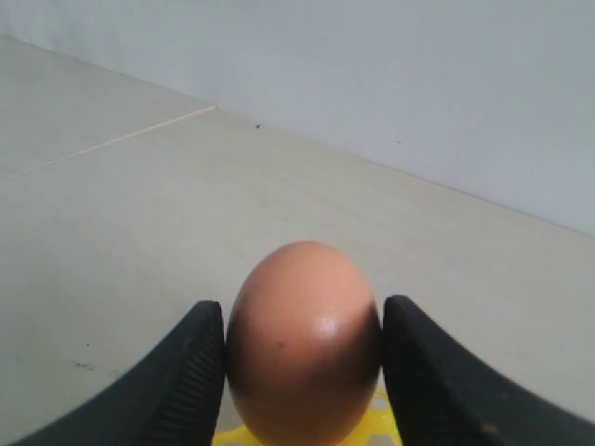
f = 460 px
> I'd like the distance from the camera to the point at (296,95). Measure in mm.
Around 569 millimetres.
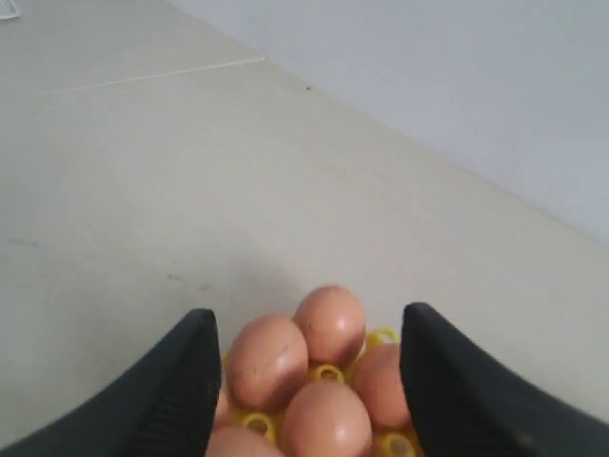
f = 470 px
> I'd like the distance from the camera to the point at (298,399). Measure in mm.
Around 212 millimetres.
